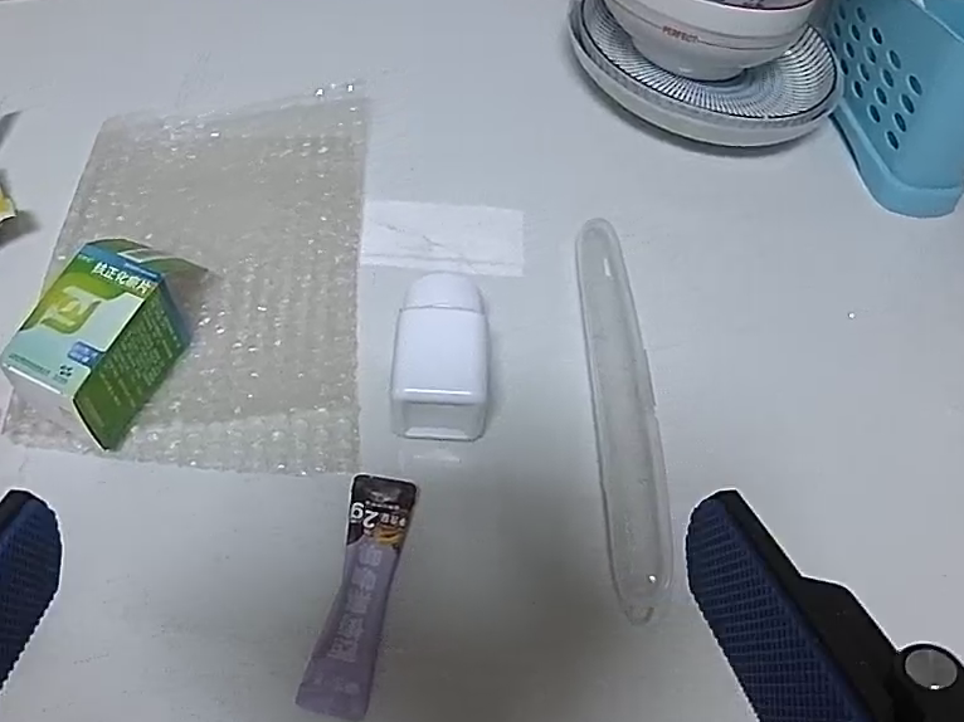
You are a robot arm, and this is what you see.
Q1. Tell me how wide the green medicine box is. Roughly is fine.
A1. about 7 cm

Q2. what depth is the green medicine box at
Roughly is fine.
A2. about 32 cm

